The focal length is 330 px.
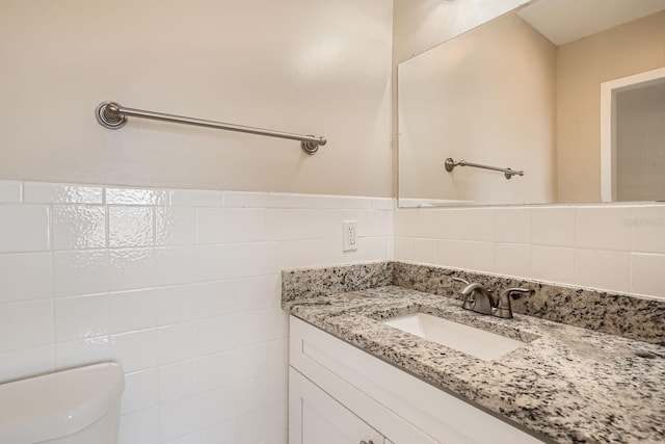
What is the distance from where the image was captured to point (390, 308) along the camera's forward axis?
3.37 ft

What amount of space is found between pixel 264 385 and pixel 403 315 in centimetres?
50

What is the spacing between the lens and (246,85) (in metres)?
1.04

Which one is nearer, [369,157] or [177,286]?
[177,286]

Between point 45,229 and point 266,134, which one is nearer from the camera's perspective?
point 45,229

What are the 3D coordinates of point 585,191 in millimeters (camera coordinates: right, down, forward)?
(672, -80, 882)

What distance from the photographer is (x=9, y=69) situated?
73 cm

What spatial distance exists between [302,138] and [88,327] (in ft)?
2.53

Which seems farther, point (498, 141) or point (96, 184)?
point (498, 141)

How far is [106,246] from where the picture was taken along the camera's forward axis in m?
0.82

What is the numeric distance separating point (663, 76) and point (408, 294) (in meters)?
0.89

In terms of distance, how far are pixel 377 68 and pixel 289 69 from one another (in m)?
0.43

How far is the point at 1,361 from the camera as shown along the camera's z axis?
2.36ft

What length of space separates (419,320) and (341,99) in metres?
0.84

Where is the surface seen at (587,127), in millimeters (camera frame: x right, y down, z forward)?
(688, -255, 895)

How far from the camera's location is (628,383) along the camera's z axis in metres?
0.57

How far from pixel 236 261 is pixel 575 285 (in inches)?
37.3

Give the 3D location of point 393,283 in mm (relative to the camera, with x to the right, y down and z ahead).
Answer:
(250, 253, 1367)

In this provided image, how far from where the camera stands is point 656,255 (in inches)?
30.0

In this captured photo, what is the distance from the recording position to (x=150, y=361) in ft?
2.90

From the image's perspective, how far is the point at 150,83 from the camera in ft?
2.90
